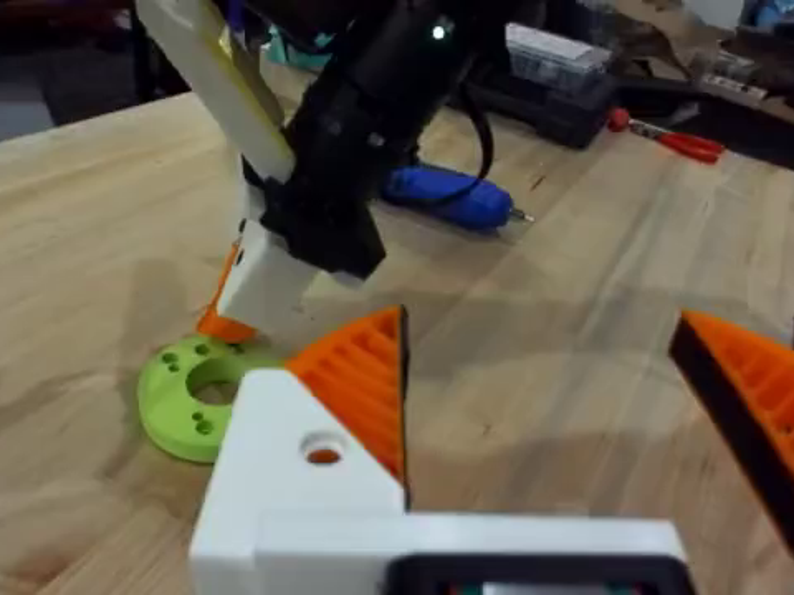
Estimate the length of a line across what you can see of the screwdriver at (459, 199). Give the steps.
Real size ≈ 4.5 cm
Edges: (452, 222), (468, 175)
Size in pixels = √((468 − 452)² + (222 − 175)²) = 50 px
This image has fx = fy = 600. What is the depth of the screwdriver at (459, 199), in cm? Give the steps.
Depth = focal length × real size ÷ size in pixels = 600 × 4.5 ÷ 50 = 54.0 cm
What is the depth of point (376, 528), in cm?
11.1
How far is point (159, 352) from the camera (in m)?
0.387
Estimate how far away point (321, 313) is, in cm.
44.2
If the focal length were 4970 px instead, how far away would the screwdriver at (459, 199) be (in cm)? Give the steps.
Depth = focal length × real size ÷ size in pixels = 4970 × 4.5 ÷ 50 = 447.3 cm
